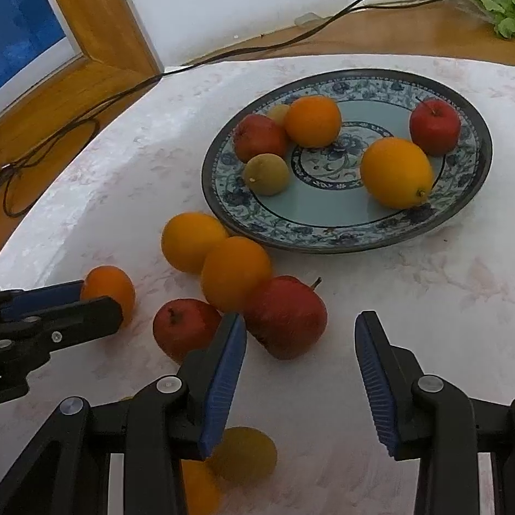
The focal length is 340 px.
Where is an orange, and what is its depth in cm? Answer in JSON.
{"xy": [312, 122], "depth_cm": 18.8}
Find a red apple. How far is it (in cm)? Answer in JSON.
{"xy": [433, 124], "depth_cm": 16.4}
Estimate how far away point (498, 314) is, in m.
0.123
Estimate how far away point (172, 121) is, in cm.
30.5
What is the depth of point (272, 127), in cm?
19.3
